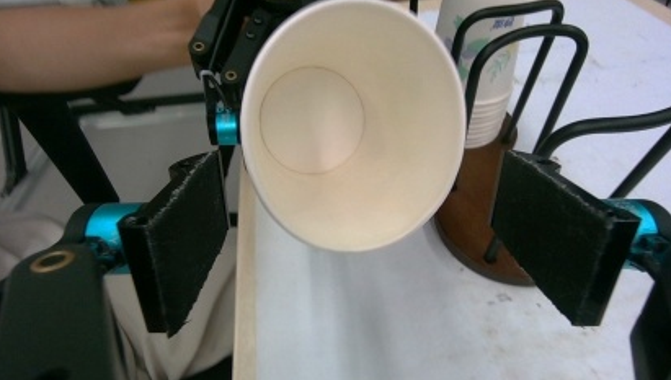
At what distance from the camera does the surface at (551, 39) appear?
9.2 inches
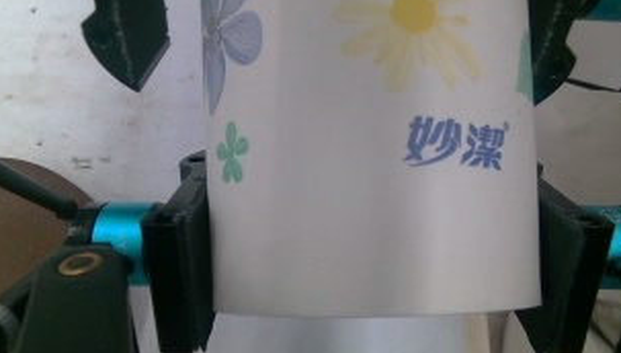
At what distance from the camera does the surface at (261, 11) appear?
2.3 inches
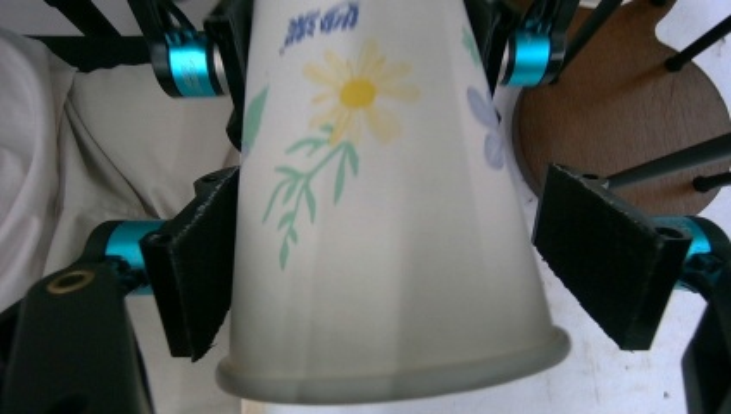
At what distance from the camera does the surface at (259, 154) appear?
2.8 inches
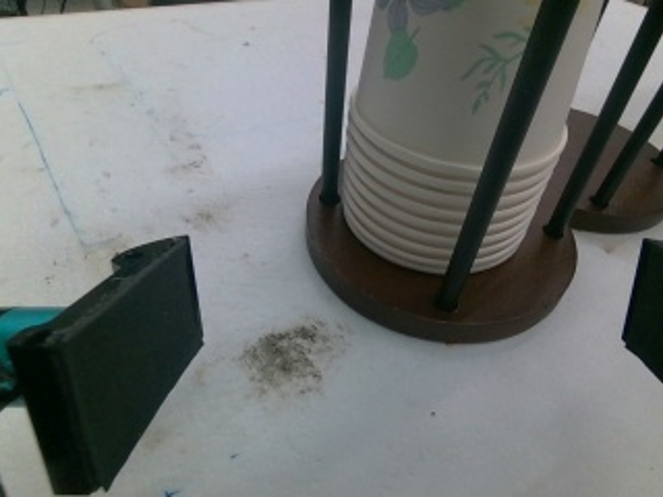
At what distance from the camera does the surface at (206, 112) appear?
9.9 inches
